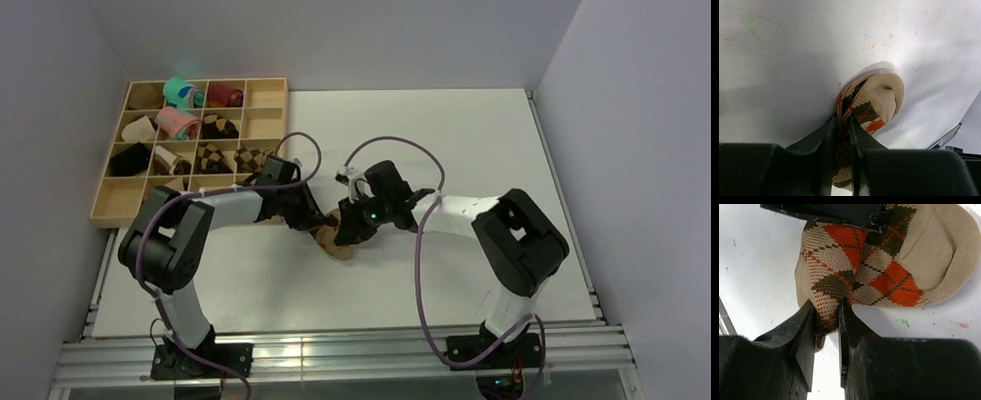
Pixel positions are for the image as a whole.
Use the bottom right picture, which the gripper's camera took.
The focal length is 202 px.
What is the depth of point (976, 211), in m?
0.123
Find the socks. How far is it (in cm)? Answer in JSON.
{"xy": [887, 264], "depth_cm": 14.4}
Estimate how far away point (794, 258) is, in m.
0.208
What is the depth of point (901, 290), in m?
0.142
